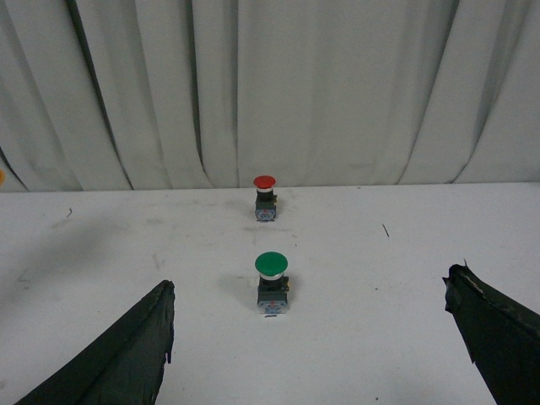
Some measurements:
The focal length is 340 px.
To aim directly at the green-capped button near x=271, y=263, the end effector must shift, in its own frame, down.
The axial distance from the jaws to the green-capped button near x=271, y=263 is 23 centimeters.
